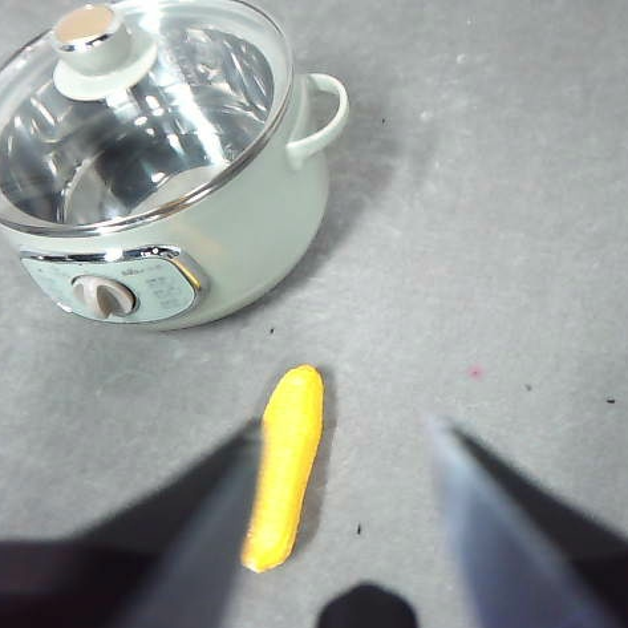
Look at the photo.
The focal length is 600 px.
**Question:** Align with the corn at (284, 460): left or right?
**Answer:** Going by the photo, left.

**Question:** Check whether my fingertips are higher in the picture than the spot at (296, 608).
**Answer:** Yes.

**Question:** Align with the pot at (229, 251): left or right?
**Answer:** Going by the photo, left.

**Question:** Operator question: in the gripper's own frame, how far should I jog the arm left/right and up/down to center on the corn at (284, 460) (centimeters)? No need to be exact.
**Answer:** It's 5 centimeters left and 15 centimeters down in the gripper's frame.

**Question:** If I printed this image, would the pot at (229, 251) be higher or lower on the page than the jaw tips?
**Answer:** The pot at (229, 251) is higher in the image.

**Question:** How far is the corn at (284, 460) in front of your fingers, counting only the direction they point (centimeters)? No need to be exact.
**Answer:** 20 centimeters forward.

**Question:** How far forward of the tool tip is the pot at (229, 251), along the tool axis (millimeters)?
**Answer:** Looks like 273 millimeters.

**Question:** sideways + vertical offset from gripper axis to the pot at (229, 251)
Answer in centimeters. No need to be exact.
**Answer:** The alignment correction needed for the pot at (229, 251) in the end effector's frame is 9 centimeters left and 3 centimeters down.

